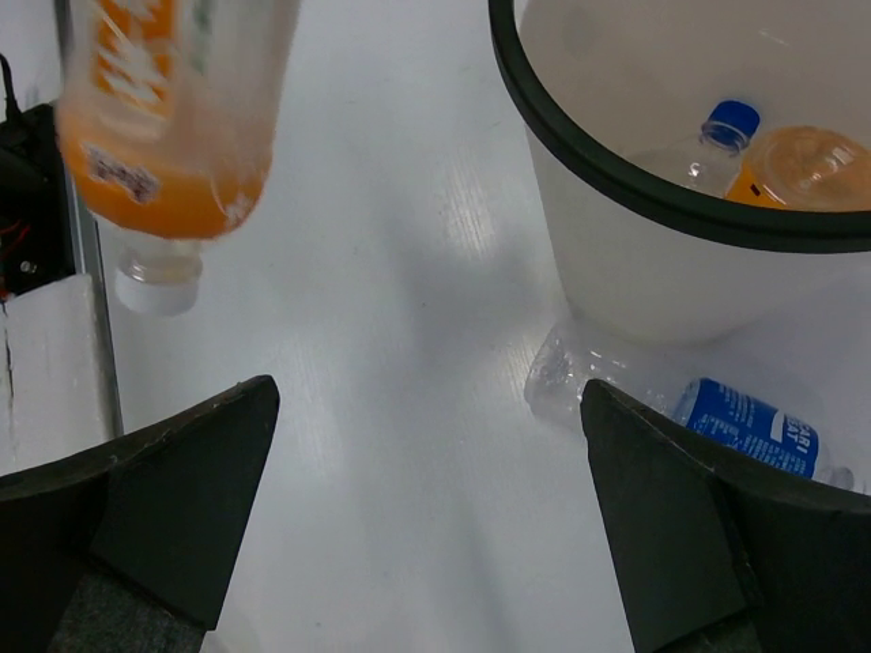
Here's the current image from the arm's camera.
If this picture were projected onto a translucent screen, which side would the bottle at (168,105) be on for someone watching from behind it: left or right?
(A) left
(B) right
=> (B)
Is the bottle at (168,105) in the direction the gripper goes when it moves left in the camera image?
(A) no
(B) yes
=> (B)
